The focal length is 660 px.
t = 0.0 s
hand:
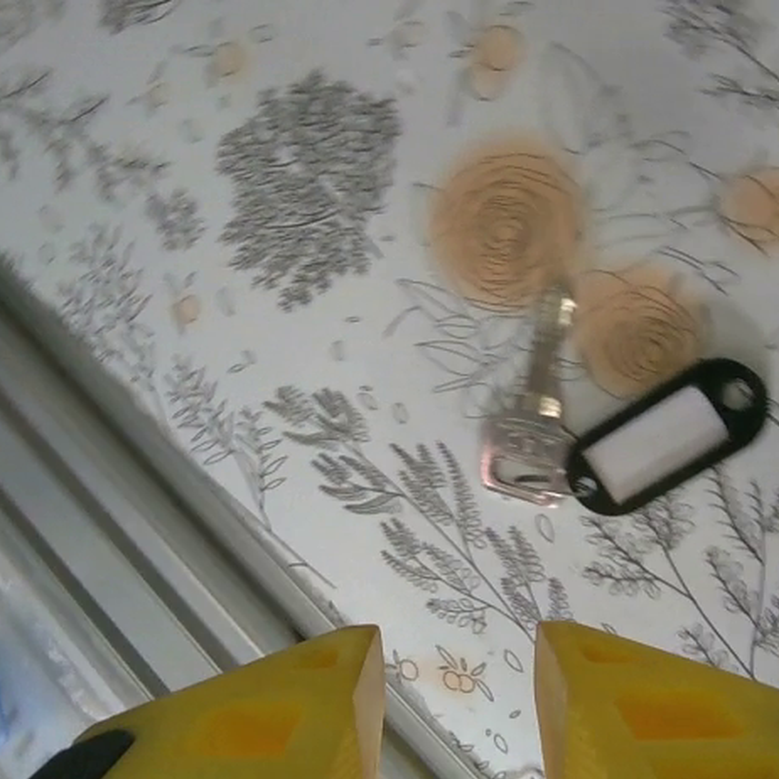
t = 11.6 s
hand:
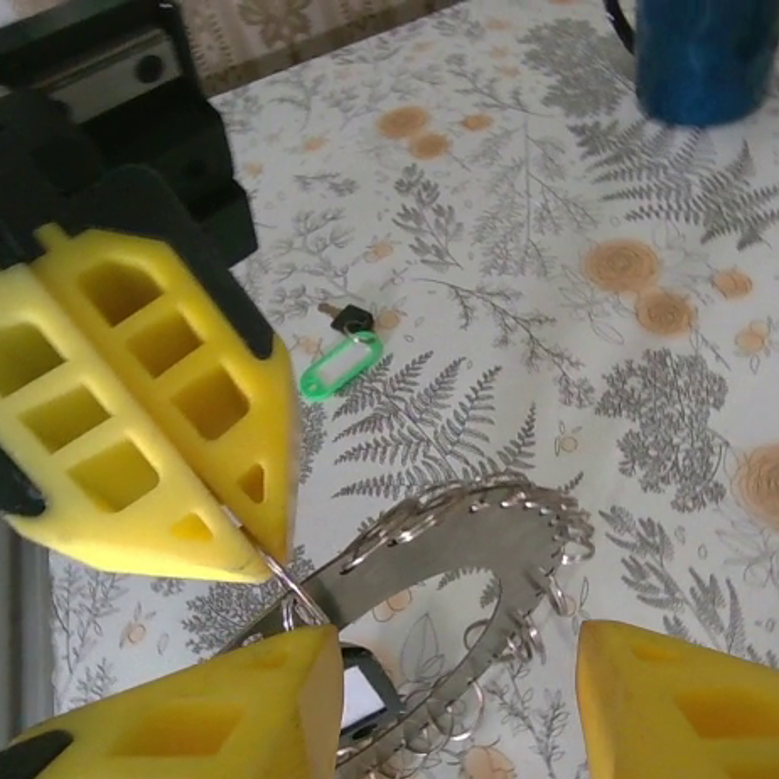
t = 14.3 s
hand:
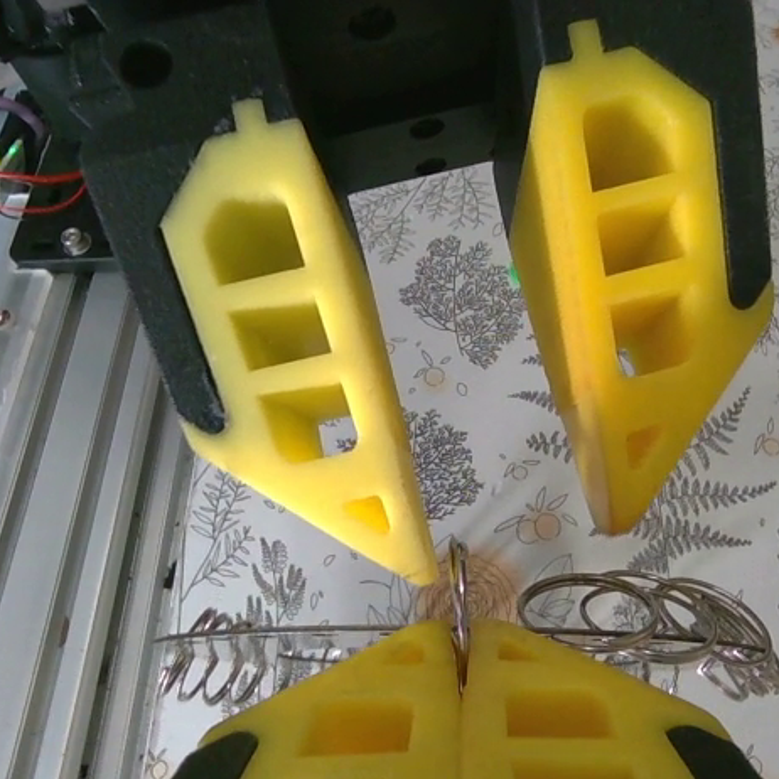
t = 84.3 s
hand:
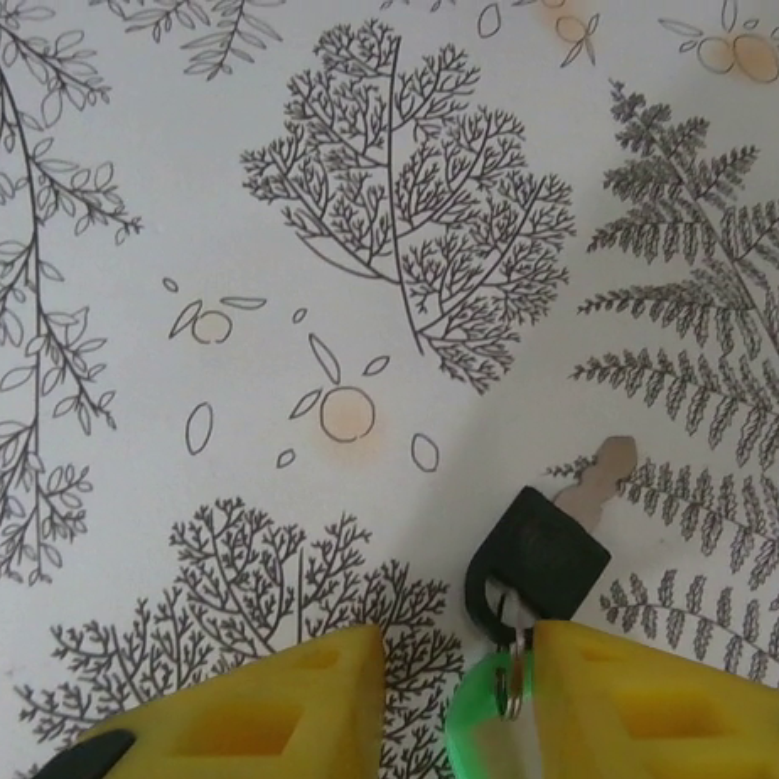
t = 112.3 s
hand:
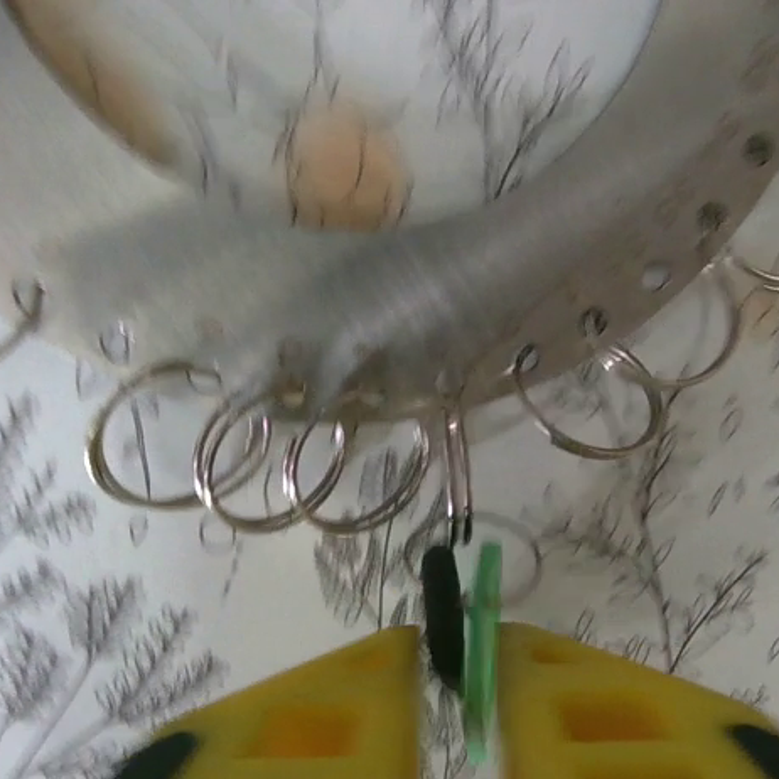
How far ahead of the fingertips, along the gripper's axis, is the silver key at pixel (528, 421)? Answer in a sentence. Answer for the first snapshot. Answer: I'd say 3.0 in.
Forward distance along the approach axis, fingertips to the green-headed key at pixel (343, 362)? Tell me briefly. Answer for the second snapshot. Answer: About 9.8 in along the axis.
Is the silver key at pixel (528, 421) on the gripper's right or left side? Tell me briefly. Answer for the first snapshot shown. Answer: Confirmed: right.
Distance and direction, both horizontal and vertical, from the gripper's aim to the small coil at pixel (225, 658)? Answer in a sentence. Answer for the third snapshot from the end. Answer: It needs 3.3 in left and 4.5 in down.
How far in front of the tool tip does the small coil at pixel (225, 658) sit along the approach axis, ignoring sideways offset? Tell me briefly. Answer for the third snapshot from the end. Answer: 4.3 in ahead.
